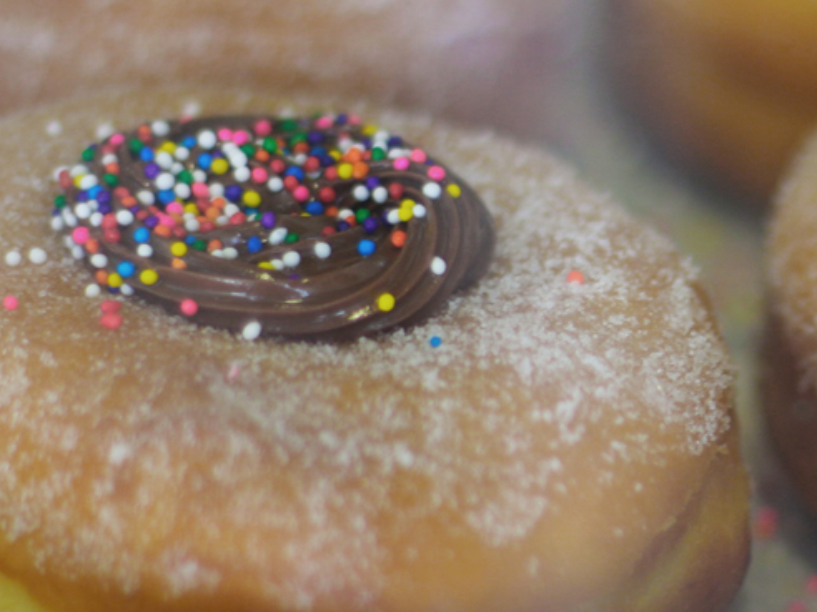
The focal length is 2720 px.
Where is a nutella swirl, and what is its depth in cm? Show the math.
Pixel: (272, 223)
Opposite edges: (57, 203), (491, 243)
Size in the image = √((491 - 57)² + (243 - 203)²) = 436 px
True size ≈ 4.7 cm
Distance = focal length · true size / size in the image = 2720 · 4.7 / 436 = 29.3 cm
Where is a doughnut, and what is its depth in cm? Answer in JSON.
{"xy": [268, 401], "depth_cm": 27.0}
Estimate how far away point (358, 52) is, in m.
0.368
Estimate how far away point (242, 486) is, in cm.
26.3
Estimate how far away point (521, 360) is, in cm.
28.4
